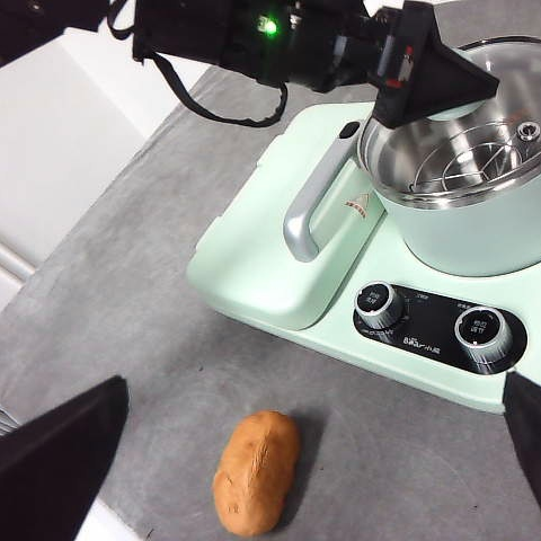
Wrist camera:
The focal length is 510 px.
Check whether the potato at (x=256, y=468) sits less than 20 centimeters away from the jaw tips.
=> No
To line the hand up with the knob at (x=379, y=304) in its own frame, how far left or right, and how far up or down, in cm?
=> Right 4.9 centimeters, then down 9.2 centimeters
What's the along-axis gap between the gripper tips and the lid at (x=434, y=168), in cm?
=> 29.4 centimeters
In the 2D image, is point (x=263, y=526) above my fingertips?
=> No
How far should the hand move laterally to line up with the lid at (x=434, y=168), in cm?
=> Right 9.3 centimeters
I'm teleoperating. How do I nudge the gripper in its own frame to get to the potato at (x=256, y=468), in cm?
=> Left 4.4 centimeters, then down 20.7 centimeters, then forward 19.9 centimeters
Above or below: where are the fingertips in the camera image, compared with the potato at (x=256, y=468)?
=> Above
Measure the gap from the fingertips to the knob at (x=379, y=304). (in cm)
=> 26.5 centimeters
